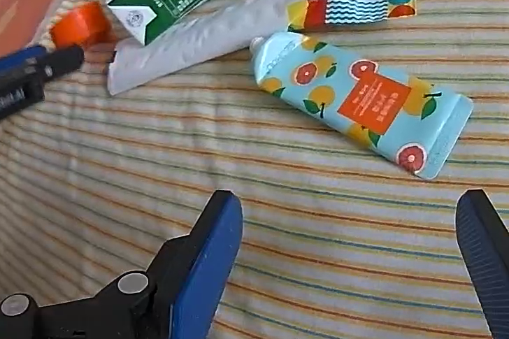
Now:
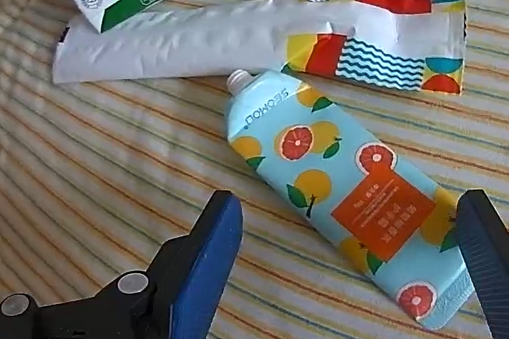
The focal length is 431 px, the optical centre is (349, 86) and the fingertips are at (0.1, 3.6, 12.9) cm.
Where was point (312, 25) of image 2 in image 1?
out of view
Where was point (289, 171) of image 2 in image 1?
[303, 91]
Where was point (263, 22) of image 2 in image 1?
[268, 2]
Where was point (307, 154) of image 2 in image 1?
[314, 78]
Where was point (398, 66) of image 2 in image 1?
[369, 8]
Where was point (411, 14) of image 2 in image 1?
out of view
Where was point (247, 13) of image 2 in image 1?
[255, 1]
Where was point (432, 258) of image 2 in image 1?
[417, 125]
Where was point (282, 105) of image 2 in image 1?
[292, 52]
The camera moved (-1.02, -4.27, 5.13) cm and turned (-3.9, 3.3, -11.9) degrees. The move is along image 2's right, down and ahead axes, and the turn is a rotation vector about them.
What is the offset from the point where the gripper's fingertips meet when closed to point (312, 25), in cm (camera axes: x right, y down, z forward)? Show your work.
In image 1: out of view, so can't triangulate
Estimated depth ≈ 15.5 cm
Right of the camera = (x - centre x) * depth / focal length = (312 - 349) * 15.5 / 431 = -1.3 cm
Down from the camera = (y - centre y) * depth / focal length = (25 - 86) * 15.5 / 431 = -2.2 cm
From the fingertips = (right, down, depth) - fingertips = (-1.3, -2.2, 15.5) - (0.1, 3.6, 12.9) = (-1.4, -5.8, 2.6) cm
Between the fingers? no
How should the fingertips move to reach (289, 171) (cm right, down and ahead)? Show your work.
In image 1: (303, 91)
Lens distortion: small
Corrected for the turn = (303, 91) rotated by (3.9, -3.3, 11.9) degrees = (281, 49)
Parallax in y = 49 - 171 = -122 px
Pixels from centre = 49 - 86 = -37 px
Depth = (focal length * move down - pixels from centre * move ahead) / parallax = (431 * (-4.27) - (-37) * 5.13) / (-122) = (-1840.37 - (-189.81)) / (-122) = -1650.56 / (-122) = 13.5 cm
Right of the camera = (x - centre x) * depth / focal length = (289 - 349) * 13.5 / 431 = -1.9 cm
Down from the camera = (y - centre y) * depth / focal length = (171 - 86) * 13.5 / 431 = 2.7 cm
From the fingertips = (right, down, depth) - fingertips = (-1.9, 2.7, 13.5) - (0.1, 3.6, 12.9) = (-2.0, -0.9, 0.6) cm
Between the fingers? maybe
